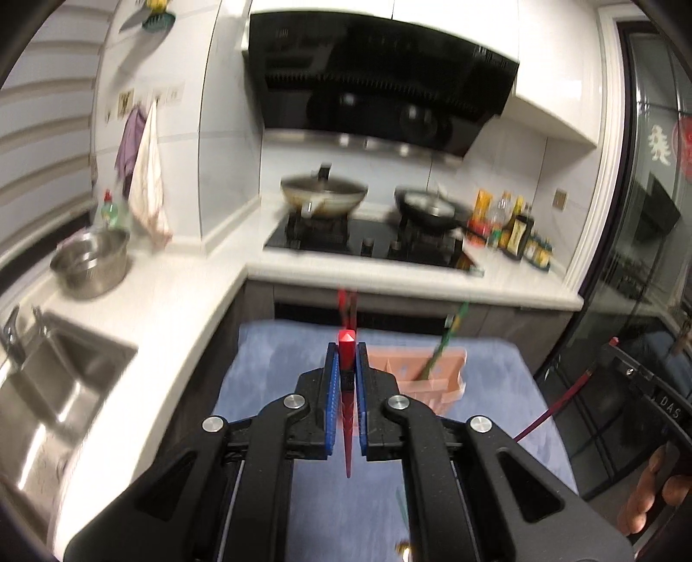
> Can you estimate how far the point at (211, 342) is from the point at (311, 335)? Use metres. Leave out the unit.
0.231
> Estimate the distance from the camera to the point at (491, 82). Use metres. Leave out the unit.
0.600
> Can you tell how far the point at (311, 335) is from the camera? Use metres. Leave out the unit.
0.584
> Which is nearer in depth, the point at (303, 71) or the point at (211, 342)?
point at (211, 342)
